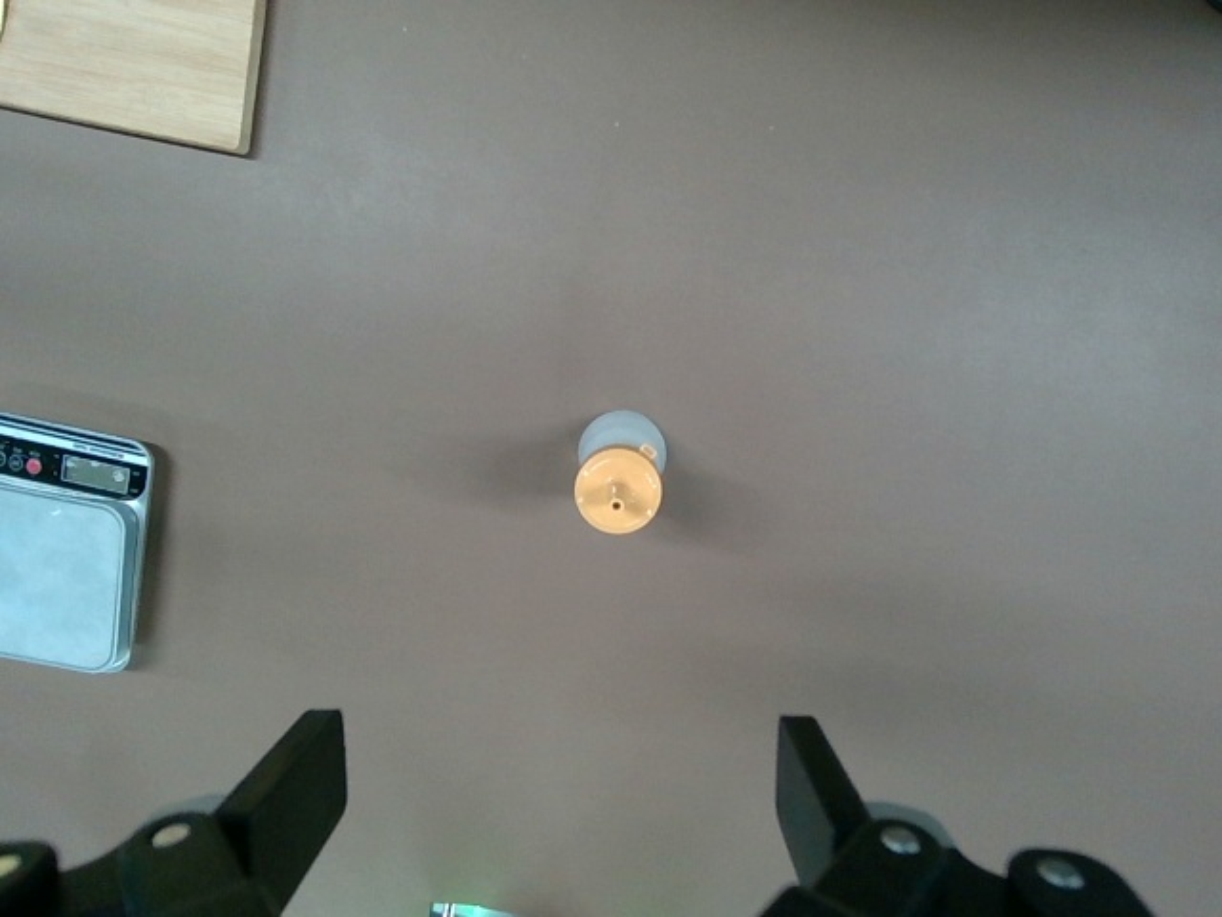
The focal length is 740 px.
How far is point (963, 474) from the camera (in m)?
0.60
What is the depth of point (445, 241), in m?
0.58
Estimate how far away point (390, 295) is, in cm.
58.8
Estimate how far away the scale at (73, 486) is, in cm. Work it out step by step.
True span ≈ 19.8 cm
Edge pixels: (53, 666), (78, 428)
Span in pixels = sqrt((78 - 53)^2 + (666 - 428)^2) = 239 px
Distance = focal length * true span / span in pixels = 740 * 19.8 / 239 = 61.3 cm
